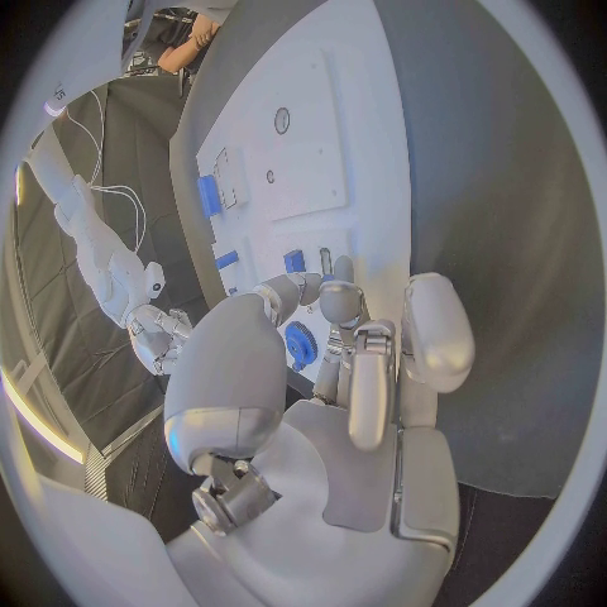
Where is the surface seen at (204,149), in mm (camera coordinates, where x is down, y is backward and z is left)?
(-251, -258, 207)

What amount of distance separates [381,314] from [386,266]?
3.9cm

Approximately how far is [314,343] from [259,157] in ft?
0.680

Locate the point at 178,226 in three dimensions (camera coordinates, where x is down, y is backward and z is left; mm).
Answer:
(-439, -979, 908)

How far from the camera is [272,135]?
15.1 centimetres

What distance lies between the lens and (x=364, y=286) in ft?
0.510

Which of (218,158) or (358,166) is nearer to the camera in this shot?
(358,166)

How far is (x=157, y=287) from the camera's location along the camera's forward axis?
27.1 cm

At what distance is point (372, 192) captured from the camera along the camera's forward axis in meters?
0.119

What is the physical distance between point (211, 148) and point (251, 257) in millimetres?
192

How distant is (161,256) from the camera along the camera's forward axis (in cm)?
93.4

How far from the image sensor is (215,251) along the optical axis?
358 millimetres

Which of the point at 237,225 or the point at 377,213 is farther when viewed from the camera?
the point at 237,225

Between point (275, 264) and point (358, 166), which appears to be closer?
point (358, 166)

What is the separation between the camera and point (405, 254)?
121 mm

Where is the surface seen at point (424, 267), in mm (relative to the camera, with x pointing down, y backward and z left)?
(-24, -119, -97)

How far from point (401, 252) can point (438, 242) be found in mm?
30

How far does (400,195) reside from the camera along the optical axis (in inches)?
4.21

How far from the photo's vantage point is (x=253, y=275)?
0.278 meters

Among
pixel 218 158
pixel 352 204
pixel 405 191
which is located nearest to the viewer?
pixel 405 191

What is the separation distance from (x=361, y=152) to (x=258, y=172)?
0.131m

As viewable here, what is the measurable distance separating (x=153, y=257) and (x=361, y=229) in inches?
53.28

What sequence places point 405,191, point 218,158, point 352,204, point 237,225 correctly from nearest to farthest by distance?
point 405,191 → point 352,204 → point 218,158 → point 237,225
